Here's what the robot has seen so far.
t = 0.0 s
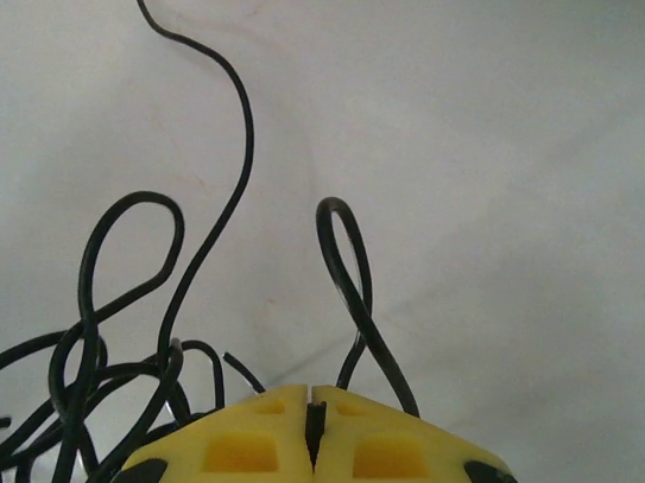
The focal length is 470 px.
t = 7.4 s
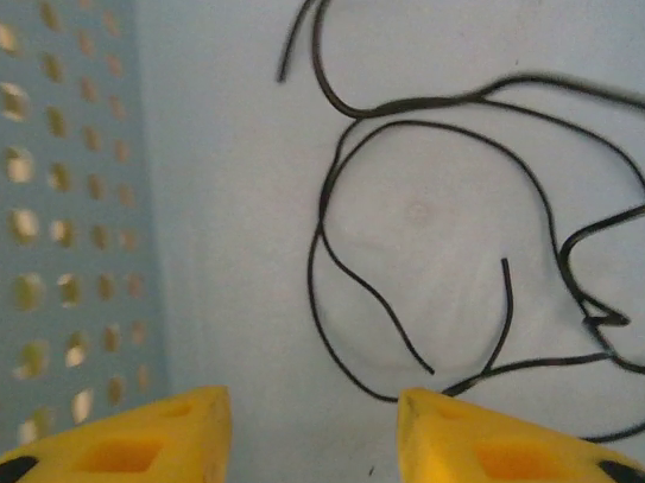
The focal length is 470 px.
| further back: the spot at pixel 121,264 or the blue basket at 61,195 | The spot at pixel 121,264 |
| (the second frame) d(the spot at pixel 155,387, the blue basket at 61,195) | 3 in |
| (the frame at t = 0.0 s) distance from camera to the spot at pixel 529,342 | 5 in |
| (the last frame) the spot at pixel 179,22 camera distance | 7 in |
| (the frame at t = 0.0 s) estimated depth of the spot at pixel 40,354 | 8 in |
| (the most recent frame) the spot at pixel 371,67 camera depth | 7 in |
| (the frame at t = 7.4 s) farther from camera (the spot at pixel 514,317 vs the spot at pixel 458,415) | The spot at pixel 514,317 |
